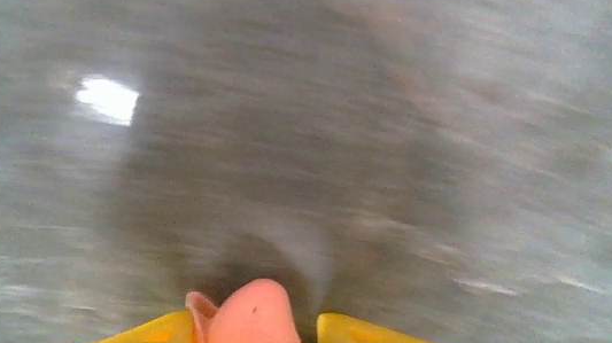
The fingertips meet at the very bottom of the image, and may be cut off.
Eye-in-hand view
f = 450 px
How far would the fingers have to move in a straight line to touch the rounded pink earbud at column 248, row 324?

Around 18 mm

